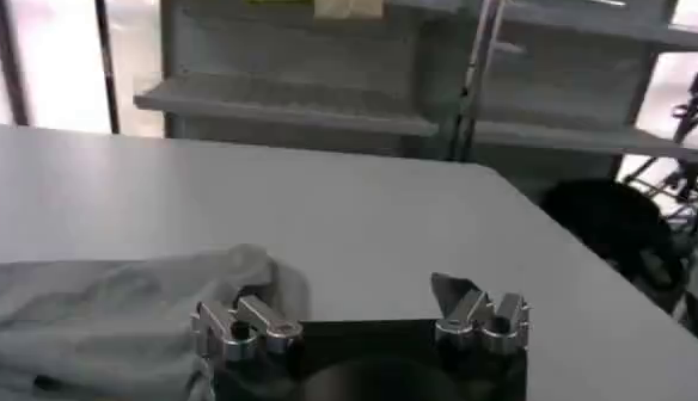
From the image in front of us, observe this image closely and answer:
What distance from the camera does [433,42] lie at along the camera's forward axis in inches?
55.12

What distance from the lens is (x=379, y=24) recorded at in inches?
56.72

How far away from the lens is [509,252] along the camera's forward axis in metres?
0.442

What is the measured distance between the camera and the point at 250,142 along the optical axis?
1.551m

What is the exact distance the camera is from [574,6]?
150.9cm

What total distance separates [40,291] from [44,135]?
1.365 feet

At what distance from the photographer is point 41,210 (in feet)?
1.297

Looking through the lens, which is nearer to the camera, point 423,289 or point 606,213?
point 423,289

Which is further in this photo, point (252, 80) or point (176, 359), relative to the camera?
point (252, 80)

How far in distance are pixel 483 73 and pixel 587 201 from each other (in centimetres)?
69.7

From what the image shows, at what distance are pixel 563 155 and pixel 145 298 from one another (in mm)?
1779

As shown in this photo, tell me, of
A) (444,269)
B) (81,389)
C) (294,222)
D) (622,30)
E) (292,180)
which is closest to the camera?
(81,389)

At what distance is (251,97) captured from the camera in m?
1.247

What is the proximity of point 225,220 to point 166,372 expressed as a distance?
0.682ft

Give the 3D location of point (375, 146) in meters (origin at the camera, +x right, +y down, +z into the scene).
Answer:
(0.108, -0.219, 1.603)

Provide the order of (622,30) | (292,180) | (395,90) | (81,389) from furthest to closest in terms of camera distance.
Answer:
(395,90) > (622,30) > (292,180) > (81,389)

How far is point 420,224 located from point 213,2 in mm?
1261

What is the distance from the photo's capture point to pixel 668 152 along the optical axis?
1.417 metres

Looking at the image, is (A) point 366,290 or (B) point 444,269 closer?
(A) point 366,290

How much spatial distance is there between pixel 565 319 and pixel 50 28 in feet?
6.495

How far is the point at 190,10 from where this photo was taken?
1362 millimetres

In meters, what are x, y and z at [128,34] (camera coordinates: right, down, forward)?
(-0.878, -0.662, 1.564)

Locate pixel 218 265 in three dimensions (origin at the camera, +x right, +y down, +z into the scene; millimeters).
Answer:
(-106, 53, 318)
